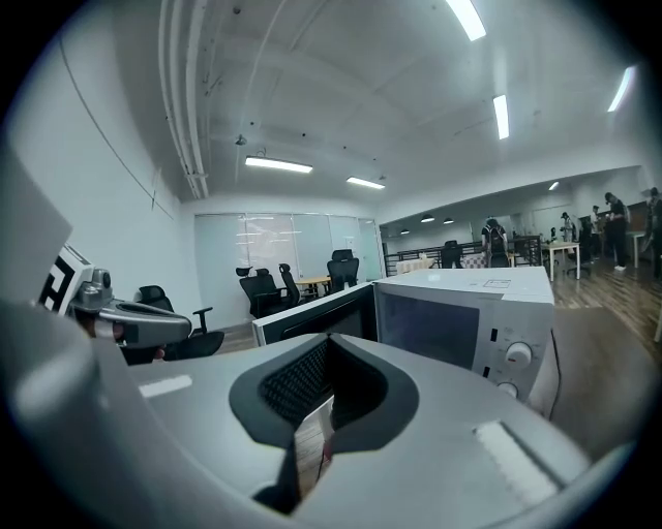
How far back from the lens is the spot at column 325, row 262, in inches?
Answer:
165.6 in.
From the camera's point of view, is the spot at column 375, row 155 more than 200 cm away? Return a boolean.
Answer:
True
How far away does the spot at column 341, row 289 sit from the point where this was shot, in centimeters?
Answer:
Looks like 249.4 cm.
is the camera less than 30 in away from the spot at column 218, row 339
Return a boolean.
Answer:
False
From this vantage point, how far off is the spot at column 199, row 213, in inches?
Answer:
104.1 in or so.
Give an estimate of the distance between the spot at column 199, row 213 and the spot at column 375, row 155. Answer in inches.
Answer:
I get 174.4 in.
